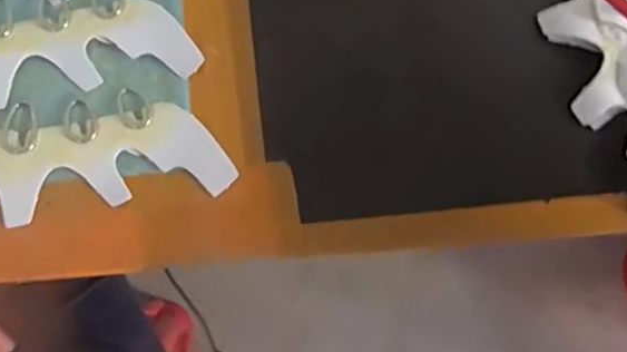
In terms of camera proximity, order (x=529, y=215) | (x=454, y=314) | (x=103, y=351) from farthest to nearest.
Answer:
(x=454, y=314), (x=103, y=351), (x=529, y=215)

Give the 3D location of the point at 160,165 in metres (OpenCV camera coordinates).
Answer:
(-0.090, -0.006, 0.366)

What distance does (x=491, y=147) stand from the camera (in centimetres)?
42.5

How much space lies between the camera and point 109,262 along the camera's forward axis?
1.165ft

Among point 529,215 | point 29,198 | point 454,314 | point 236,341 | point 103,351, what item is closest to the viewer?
point 29,198

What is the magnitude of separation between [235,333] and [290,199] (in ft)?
2.14

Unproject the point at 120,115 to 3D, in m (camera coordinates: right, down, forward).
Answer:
(-0.115, -0.036, 0.365)

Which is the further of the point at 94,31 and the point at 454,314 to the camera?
the point at 454,314

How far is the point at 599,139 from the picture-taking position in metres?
0.42

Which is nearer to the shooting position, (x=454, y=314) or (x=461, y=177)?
(x=461, y=177)

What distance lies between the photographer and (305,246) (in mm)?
380

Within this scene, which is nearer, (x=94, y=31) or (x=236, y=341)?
(x=94, y=31)

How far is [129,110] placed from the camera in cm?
36.6

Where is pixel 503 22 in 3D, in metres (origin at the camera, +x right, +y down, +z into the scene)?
(0.119, -0.099, 0.427)

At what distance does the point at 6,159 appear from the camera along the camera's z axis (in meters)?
0.35

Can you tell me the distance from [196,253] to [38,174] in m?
0.10

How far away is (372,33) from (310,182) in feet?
0.35

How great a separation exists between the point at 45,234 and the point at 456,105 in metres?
0.27

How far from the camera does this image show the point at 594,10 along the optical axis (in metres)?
0.42

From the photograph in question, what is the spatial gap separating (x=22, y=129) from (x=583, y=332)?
111.1 cm

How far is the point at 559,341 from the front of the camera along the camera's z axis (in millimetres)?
1237

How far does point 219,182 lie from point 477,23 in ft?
0.65

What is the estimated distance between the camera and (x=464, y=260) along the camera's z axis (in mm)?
1134
